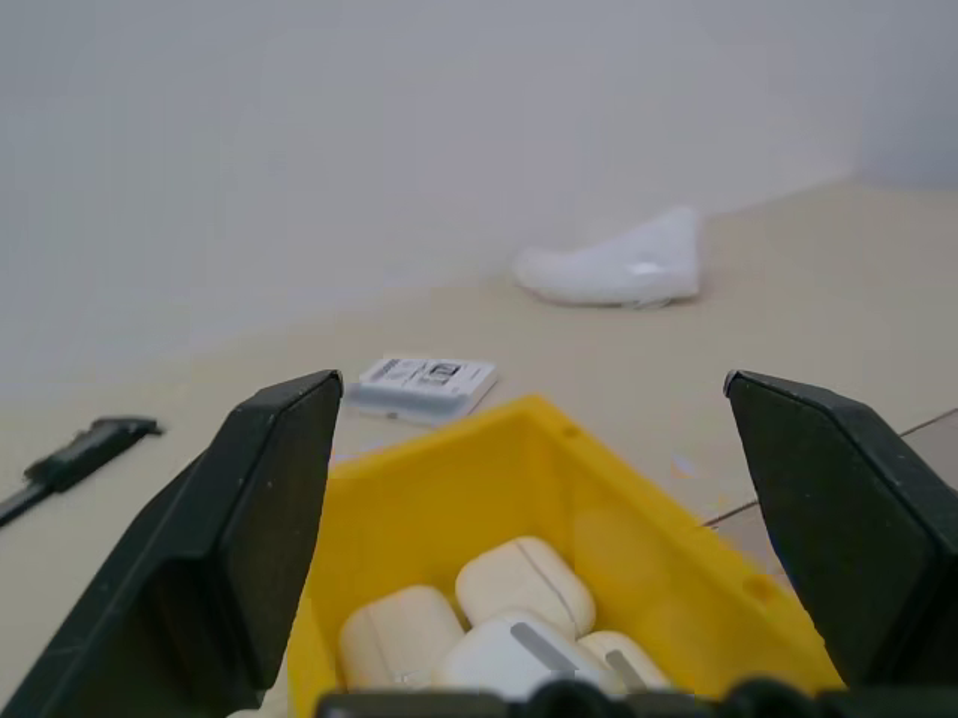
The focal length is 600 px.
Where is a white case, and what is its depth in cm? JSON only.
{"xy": [520, 575], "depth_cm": 21.1}
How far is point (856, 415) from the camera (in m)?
0.075
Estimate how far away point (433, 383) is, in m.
0.397
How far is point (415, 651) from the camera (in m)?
0.185
